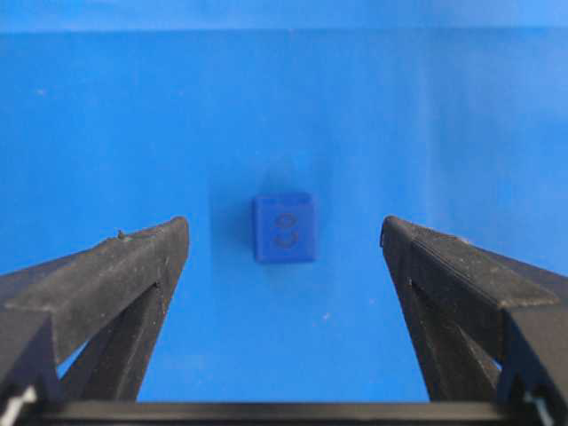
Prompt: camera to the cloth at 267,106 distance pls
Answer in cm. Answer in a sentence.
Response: The camera is 36.4 cm from the cloth at 267,106.

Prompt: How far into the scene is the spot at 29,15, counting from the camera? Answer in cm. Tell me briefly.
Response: About 35.6 cm.

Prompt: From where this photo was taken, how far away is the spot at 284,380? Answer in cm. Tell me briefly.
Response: 37.3 cm, roughly.

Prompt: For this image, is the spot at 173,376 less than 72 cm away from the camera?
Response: yes

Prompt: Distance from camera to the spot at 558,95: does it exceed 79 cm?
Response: no

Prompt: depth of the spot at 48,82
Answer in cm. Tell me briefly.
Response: 35.9 cm or so.

